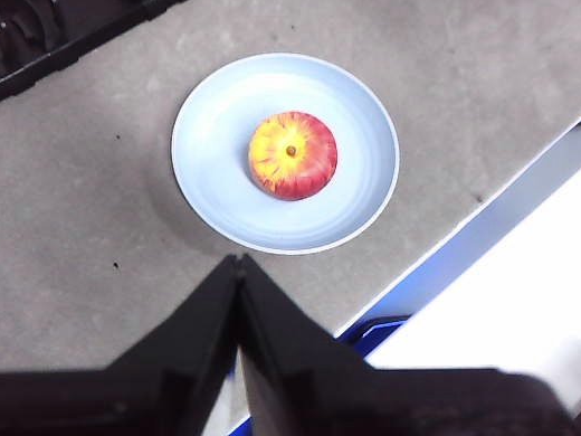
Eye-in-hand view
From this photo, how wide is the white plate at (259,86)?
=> The width across the white plate at (259,86) works out to 19.7 centimeters.
